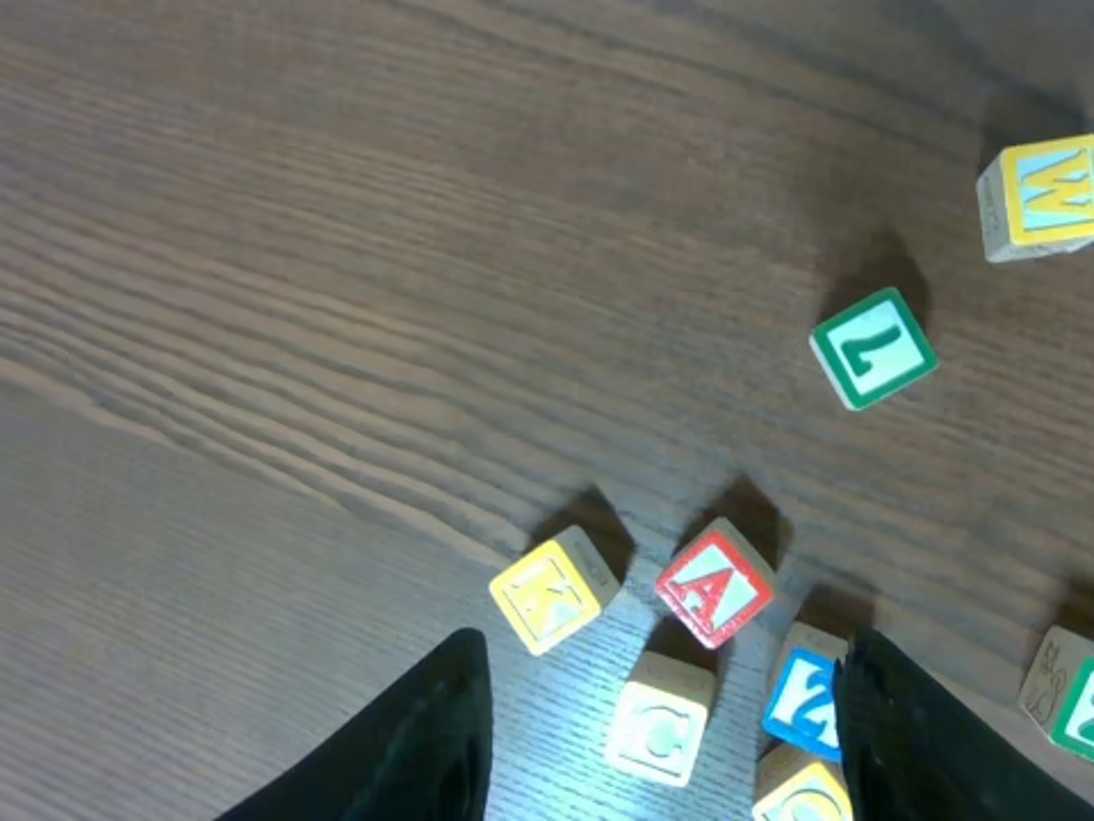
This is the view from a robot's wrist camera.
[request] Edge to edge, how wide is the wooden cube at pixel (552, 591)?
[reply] About 1.5 inches across.
